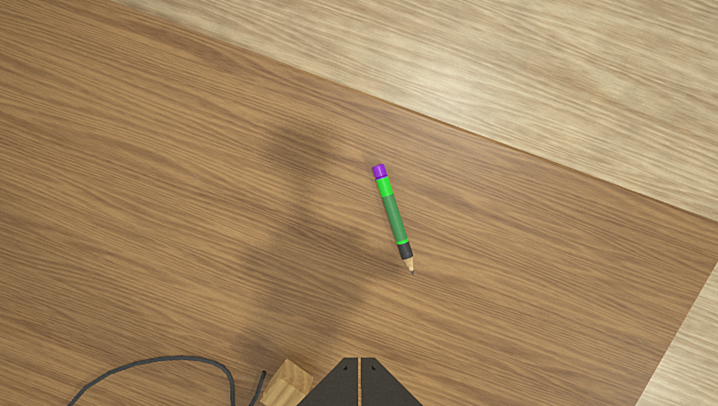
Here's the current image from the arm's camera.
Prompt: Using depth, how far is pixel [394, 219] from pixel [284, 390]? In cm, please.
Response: 15.5 cm

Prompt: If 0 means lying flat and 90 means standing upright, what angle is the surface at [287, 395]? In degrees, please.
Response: 0°

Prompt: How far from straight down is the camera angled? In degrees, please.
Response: 12°

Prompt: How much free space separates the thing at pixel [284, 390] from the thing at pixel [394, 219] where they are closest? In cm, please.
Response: 12.0 cm

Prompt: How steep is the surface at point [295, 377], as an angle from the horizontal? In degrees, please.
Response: 90°

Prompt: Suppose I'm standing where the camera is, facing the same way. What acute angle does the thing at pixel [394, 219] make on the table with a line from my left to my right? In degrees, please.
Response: 72°

